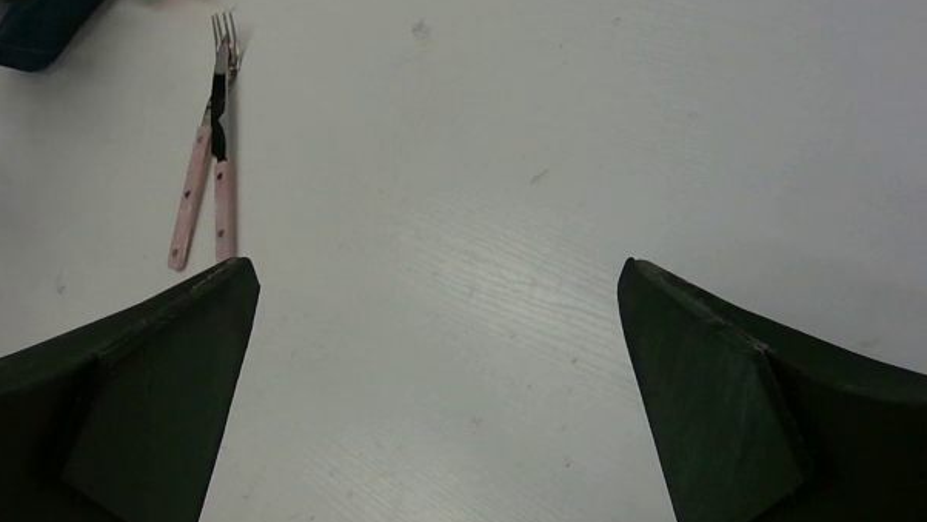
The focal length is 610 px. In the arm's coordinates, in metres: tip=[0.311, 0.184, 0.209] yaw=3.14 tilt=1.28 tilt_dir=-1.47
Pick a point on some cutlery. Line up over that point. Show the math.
Cutlery: at (224, 188)
Spot straight below the gripper: (568, 367)
Gap right in the image ≈ -0.241 m
Gap up in the image ≈ 0.139 m
Image right, in the arm's axes = (cos(yaw), sin(yaw)) = (cos(3.14), sin(3.14)) = (-1.000, 0.002)
Image up, in the arm's axes = (-sin(yaw), cos(yaw)) = (-0.002, -1.000)
Move = gap right * image right + gap up * image up = -0.241 * (-1.000, 0.002) + 0.139 * (-0.002, -1.000) = (0.241, -0.139) m
Goal = tip + move = (0.311, 0.184) + (0.241, -0.139) = (0.552, 0.045) m
Distance to move = sqrt(0.241^2 + (-0.139)^2) = 0.278 m
Lined up to begin with (within 0.02 m)? 0.278 >= 0.02, so no
